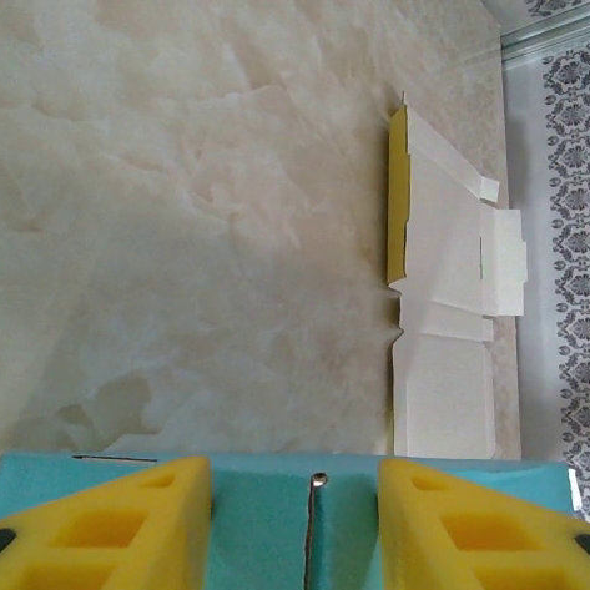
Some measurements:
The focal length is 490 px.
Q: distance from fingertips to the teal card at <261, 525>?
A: About 10 mm.
